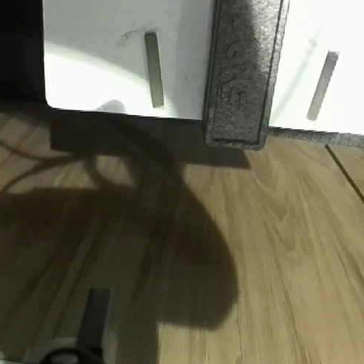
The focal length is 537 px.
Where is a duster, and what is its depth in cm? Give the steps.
Location: (245, 72)
Edges: (209, 61), (277, 68)
Size in the image = sqrt((277 - 209)**2 + (68 - 61)**2) = 68 px
Physical size ~ 5.3 cm
Distance = focal length * physical size / size in the image = 537 * 5.3 / 68 = 41.9 cm
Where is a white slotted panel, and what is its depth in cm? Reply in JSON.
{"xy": [359, 29], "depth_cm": 40.4}
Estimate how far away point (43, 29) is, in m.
0.45
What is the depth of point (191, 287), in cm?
61.2
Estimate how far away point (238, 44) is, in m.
0.40
